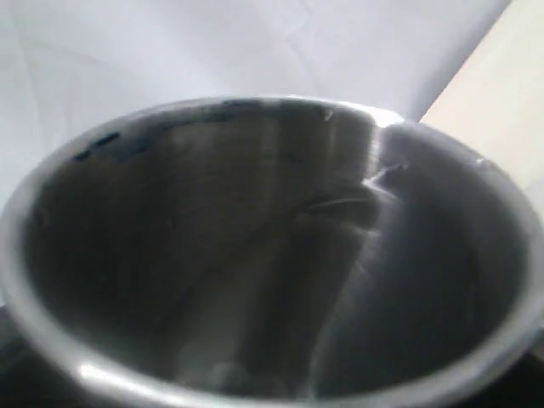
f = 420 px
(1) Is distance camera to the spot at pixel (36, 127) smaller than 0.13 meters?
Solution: No
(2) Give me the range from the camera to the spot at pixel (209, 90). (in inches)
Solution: About 15.3 inches.
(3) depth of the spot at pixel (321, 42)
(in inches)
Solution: I'd estimate 18.1 inches.
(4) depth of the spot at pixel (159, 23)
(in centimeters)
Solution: The spot at pixel (159, 23) sits about 35.6 centimeters away.
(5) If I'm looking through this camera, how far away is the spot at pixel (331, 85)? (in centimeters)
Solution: The depth is 47.1 centimeters.
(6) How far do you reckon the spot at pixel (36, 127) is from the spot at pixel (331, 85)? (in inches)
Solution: It comes to 11.7 inches.
